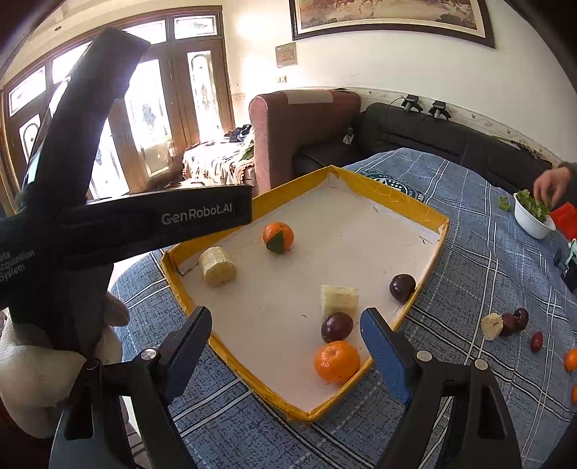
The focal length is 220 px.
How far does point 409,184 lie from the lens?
1.343 ft

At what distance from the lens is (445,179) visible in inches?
17.03

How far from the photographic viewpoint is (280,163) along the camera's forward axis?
1359 mm

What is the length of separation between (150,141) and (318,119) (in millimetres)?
2194

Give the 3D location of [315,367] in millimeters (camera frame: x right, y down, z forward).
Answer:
(23, 92, 154)

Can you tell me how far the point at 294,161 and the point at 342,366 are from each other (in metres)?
1.41

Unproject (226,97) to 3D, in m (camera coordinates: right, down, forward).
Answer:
(-0.845, -2.196, 2.574)

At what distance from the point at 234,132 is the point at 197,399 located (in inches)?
104.80

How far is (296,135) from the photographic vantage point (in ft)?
4.21

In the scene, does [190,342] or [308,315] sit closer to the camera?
[190,342]

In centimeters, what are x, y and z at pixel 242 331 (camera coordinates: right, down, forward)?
(-4.1, 7.7, 19.7)

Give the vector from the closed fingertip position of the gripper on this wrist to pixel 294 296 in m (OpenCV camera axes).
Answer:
(0.008, 0.012, 0.095)

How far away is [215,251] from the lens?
23.3 centimetres

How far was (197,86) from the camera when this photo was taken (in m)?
2.21

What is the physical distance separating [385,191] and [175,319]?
0.34 metres

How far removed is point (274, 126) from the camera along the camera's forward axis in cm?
116.6

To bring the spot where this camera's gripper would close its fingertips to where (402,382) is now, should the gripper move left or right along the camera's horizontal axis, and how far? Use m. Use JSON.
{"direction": "right", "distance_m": 0.041}

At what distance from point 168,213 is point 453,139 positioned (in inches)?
62.23

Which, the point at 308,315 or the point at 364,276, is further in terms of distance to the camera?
the point at 364,276

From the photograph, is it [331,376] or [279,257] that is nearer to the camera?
[331,376]

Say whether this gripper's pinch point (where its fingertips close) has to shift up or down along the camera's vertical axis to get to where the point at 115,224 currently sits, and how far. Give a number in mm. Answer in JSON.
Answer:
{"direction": "up", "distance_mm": 44}

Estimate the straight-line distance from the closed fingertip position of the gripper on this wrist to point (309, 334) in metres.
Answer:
0.08

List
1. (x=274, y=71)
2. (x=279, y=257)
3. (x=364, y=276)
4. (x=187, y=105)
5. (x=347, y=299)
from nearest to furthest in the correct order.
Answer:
(x=347, y=299), (x=364, y=276), (x=279, y=257), (x=274, y=71), (x=187, y=105)

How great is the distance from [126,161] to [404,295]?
3043 mm

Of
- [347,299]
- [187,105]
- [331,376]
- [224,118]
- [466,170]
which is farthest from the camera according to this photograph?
[224,118]

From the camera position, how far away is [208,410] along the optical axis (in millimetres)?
135

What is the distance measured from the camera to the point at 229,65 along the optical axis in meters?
2.28
